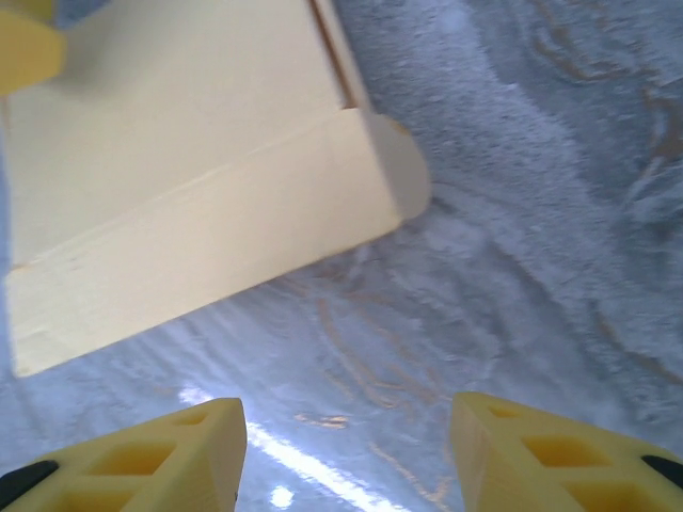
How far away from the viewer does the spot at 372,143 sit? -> about 0.121 m
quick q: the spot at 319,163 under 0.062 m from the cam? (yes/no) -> no
